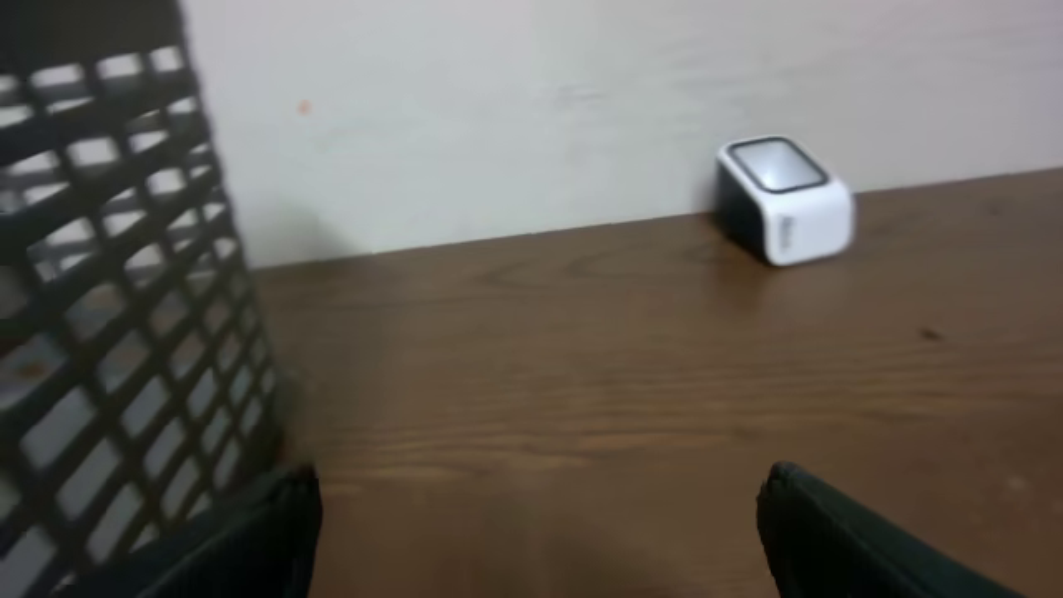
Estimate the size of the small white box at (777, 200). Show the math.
Real size: about 12.1 cm
Endpoints: (718, 200), (852, 200)
Size in the image = 852 - 718 = 134 px
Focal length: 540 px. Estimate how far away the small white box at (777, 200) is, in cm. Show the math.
Depth = focal length * real size / size in the image = 540 * 12.1 / 134 = 48.8 cm
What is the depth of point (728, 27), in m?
0.532
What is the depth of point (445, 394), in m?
0.389
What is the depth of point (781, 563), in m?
0.088
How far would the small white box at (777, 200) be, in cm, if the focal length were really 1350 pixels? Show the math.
Depth = focal length * real size / size in the image = 1350 * 12.1 / 134 = 121.9 cm
